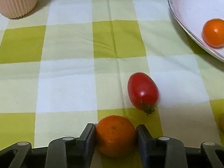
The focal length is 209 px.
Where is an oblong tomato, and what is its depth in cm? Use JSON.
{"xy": [142, 92], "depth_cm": 17.3}
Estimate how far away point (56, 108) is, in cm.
18.2
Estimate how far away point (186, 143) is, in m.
0.17
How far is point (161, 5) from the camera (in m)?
0.27
